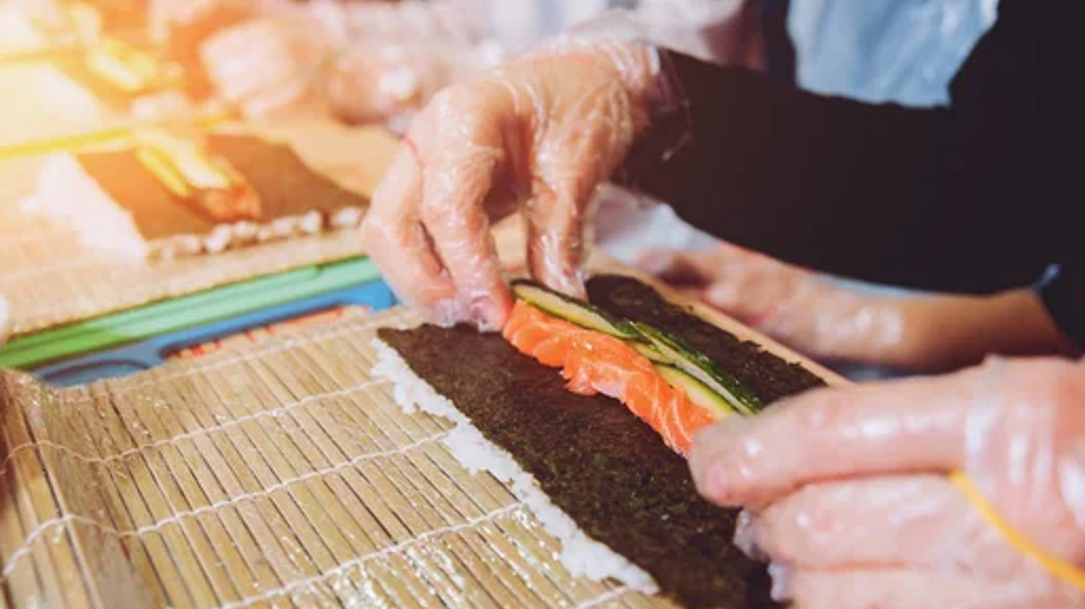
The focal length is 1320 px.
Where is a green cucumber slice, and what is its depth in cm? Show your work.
Pixel: (701, 368)
Edges: (633, 322), (758, 411)
Span in the image = sqrt((758 - 633)^2 + (411 - 322)^2) = 153 px
Physical span: about 5.4 cm
Distance from the camera = focal length * physical span / span in the image = 1320 * 5.4 / 153 = 46.6 cm
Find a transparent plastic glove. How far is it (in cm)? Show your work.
Pixel: (506, 172)
Edges: (394, 288), (637, 45)
Span in the image = sqrt((637 - 394)^2 + (288 - 45)^2) = 344 px
Physical span: about 14.6 cm
Distance from the camera = focal length * physical span / span in the image = 1320 * 14.6 / 344 = 56.0 cm
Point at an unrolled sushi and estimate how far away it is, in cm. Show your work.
Pixel: (601, 438)
Edges: (381, 333), (779, 607)
Span in the image = sqrt((779 - 381)^2 + (607 - 333)^2) = 483 px
Physical span: about 16.9 cm
Distance from the camera = focal length * physical span / span in the image = 1320 * 16.9 / 483 = 46.2 cm
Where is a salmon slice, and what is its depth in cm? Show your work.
Pixel: (608, 373)
Edges: (512, 316), (701, 428)
Span in the image = sqrt((701 - 512)^2 + (428 - 316)^2) = 220 px
Physical span: about 8.1 cm
Distance from the camera = focal length * physical span / span in the image = 1320 * 8.1 / 220 = 48.6 cm
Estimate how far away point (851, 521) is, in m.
0.363
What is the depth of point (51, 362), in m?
0.547
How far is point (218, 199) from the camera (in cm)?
64.0
